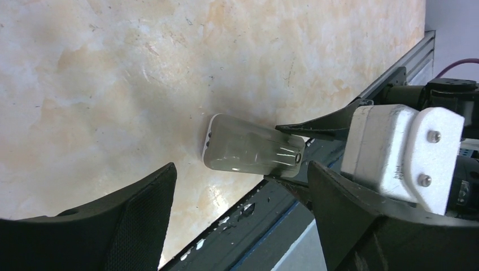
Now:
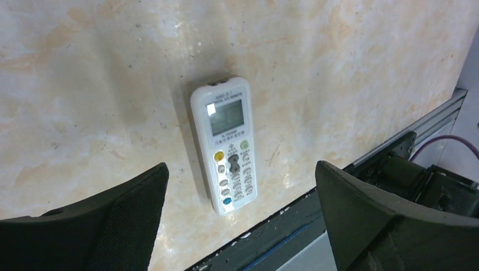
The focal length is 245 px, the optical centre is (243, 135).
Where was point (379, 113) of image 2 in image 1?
[370, 43]
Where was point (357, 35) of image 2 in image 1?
out of view
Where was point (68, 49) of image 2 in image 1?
out of view
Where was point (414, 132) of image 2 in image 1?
[403, 67]
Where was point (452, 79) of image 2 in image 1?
[420, 17]
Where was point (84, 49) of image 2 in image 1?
out of view
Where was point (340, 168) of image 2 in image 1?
[350, 100]
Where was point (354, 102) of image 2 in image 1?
[347, 26]
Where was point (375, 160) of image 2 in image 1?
[378, 91]
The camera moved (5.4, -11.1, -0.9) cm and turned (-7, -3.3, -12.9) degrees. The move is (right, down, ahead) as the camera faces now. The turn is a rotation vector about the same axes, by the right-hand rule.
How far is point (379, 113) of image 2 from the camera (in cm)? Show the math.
Match in image 1: (370, 43)
Lens distortion: small
Corrected for the turn = (370, 43) rotated by (7, 3.3, 12.9) degrees = (418, 39)
Parallax in y = 39 - 113 = -74 px
Pixels from centre = 39 - 135 = -96 px
Depth = (focal length × move down - pixels from centre × move ahead) / parallax = (245 × (-11.1) - (-96) × (-0.9)) / (-74) = (-2719.5 - 86.4) / (-74) = -2805.9 / (-74) = 37.9 cm
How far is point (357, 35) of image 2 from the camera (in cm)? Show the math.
Match in image 1: out of view, so can't triangulate
Depth by eye ≈ 27.0 cm
